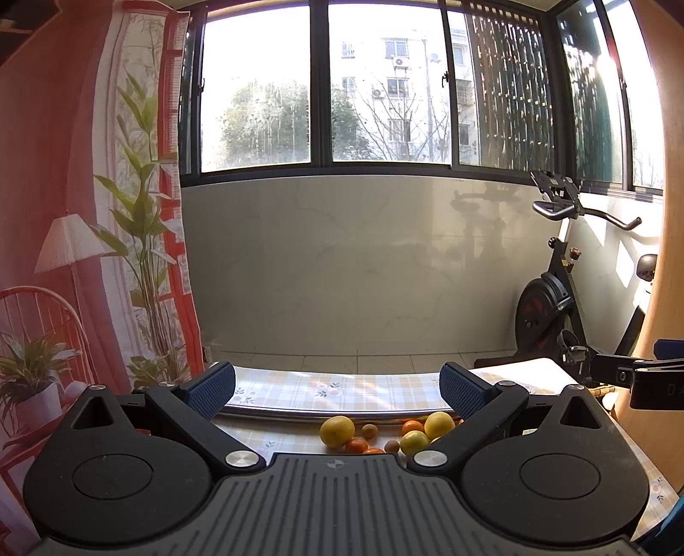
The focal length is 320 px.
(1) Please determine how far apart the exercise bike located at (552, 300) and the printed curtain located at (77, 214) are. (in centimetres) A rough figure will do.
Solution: 177 centimetres
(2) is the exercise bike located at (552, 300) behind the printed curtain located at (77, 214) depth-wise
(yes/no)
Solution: Yes
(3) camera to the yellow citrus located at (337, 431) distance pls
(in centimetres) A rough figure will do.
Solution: 50 centimetres
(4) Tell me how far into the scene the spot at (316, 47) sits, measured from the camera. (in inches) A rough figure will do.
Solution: 56 inches
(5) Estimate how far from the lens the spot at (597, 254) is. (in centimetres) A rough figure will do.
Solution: 117 centimetres
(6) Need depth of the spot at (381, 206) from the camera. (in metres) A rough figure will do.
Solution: 1.55 metres
